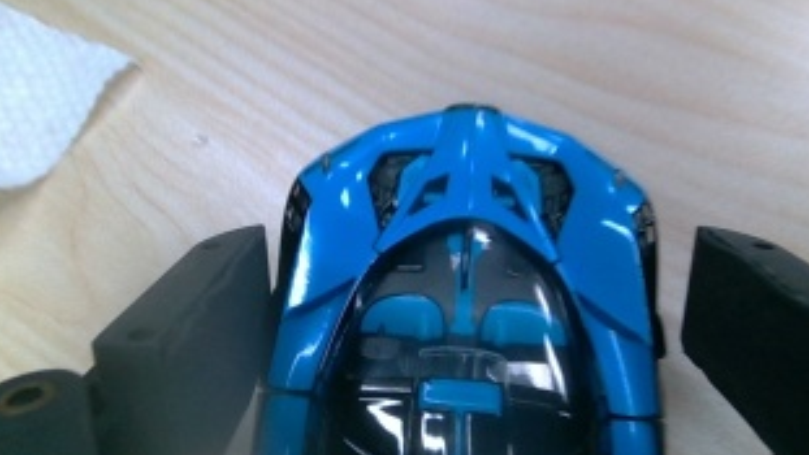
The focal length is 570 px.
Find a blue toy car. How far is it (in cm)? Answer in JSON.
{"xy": [461, 412], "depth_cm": 7.0}
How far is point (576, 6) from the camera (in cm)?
15.1
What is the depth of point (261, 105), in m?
0.142
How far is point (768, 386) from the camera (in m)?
0.074
